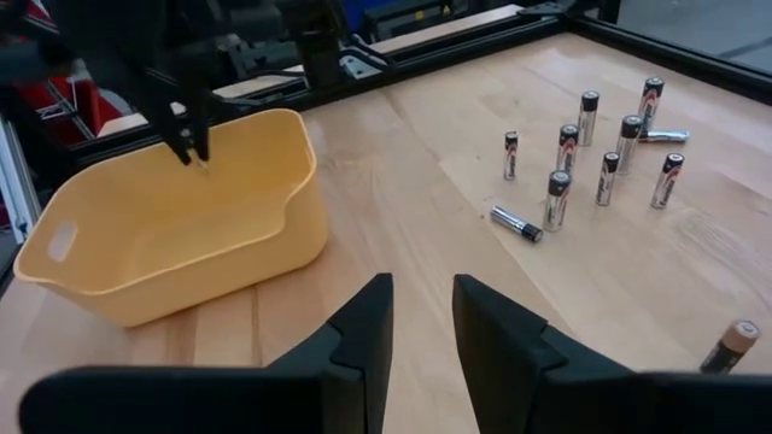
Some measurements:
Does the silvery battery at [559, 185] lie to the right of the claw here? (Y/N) Y
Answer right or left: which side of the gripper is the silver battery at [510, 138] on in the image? Right
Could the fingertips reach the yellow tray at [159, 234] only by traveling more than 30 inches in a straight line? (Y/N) N
